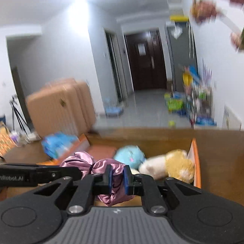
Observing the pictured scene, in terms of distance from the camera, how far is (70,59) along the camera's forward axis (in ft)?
8.69

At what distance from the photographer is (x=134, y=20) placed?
3.69m

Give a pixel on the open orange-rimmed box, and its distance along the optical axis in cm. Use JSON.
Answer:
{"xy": [195, 165], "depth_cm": 24.0}

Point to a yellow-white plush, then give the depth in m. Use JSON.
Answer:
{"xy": [170, 165], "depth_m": 0.276}

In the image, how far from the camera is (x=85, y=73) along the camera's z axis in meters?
2.71

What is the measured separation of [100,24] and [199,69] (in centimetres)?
241.5

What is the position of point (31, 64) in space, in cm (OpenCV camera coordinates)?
(-245.0, -164.7, 300.9)

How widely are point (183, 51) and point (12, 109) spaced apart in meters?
3.41

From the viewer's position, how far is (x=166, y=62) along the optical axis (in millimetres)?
4050

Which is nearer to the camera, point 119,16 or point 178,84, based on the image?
point 178,84

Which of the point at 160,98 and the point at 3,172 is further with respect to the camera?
the point at 160,98

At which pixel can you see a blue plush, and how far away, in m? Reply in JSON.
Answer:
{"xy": [129, 155], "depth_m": 0.354}

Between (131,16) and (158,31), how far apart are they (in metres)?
0.95

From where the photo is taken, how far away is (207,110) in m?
1.70

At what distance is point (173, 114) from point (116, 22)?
3.38 m

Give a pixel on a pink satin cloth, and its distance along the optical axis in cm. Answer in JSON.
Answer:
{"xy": [79, 161], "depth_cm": 15.4}

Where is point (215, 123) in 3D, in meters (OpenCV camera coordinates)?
(1.138, -0.006, 1.412)

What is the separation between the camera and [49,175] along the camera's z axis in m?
0.12

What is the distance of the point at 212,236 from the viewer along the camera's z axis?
29 millimetres

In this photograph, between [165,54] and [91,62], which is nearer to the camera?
[91,62]

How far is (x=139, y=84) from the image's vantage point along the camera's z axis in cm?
462.2

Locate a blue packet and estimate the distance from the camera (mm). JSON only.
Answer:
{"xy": [57, 144], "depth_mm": 448}
